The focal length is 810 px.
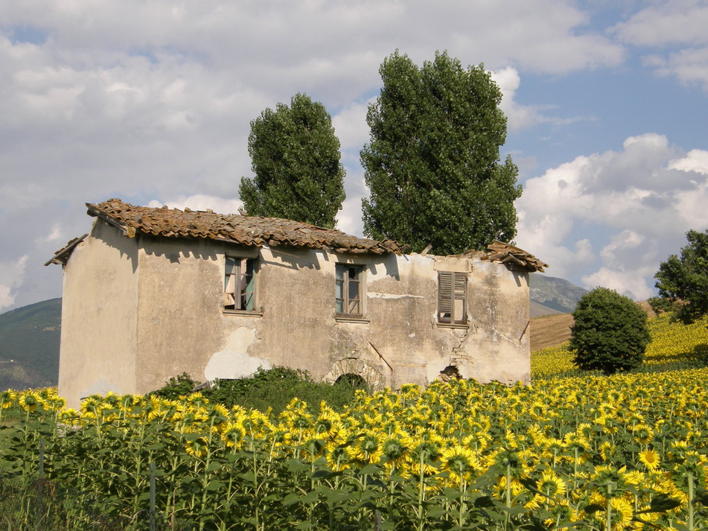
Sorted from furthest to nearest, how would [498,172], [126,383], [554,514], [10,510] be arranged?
[498,172] → [126,383] → [10,510] → [554,514]

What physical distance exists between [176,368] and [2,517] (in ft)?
34.2

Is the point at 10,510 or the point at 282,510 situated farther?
the point at 10,510

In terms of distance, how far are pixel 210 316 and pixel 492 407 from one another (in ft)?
26.7

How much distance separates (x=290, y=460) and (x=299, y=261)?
14331mm

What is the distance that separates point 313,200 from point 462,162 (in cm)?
643

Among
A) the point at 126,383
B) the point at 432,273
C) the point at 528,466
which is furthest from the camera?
the point at 432,273

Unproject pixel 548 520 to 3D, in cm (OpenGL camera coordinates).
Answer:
(124, -163, -516)

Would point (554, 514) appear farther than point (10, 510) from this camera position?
No

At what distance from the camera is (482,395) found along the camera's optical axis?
45.4 ft

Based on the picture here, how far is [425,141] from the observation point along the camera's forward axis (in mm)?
30132

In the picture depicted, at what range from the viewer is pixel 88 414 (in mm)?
7968

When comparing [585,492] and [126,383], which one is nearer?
[585,492]

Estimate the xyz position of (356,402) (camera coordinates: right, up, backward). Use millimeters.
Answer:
(42, -1944, -11444)

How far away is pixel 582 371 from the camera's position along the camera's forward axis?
1340 inches

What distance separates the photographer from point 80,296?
20190 millimetres

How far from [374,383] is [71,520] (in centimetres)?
1391

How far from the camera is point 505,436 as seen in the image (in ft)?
25.8

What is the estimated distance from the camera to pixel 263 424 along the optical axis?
6.86 m

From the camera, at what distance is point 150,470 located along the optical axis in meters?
6.47

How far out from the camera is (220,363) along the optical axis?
18.3m

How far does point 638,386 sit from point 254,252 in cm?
905

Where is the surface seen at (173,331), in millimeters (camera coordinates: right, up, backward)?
(-4003, -1449, -17824)
